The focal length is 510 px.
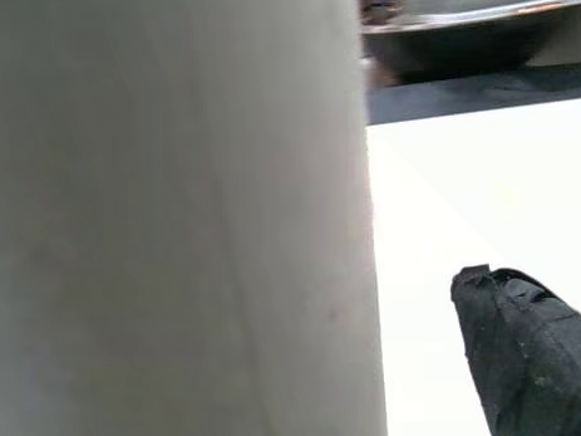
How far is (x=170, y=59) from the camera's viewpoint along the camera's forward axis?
0.033 m

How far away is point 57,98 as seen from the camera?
0.103 feet

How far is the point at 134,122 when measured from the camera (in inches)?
1.29

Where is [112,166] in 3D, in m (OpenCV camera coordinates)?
(-0.012, -0.003, 0.033)

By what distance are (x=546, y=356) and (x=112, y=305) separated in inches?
2.35

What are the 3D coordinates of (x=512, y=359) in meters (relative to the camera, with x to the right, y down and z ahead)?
(0.033, 0.021, 0.077)

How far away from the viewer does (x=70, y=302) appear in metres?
0.035

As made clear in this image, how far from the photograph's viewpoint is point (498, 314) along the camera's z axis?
83mm

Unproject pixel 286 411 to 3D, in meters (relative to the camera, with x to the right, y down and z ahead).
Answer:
(0.000, 0.017, 0.045)

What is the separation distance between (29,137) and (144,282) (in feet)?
0.040

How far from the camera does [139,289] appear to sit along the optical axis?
0.117ft

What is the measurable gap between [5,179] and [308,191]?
0.072ft

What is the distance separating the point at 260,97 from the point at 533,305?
0.207 ft

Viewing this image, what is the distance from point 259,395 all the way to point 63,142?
0.084 feet

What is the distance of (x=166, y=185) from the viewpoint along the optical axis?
0.034 meters

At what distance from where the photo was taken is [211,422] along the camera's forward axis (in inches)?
1.64

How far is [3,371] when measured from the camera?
1.50 inches

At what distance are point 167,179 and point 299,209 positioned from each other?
0.036 feet
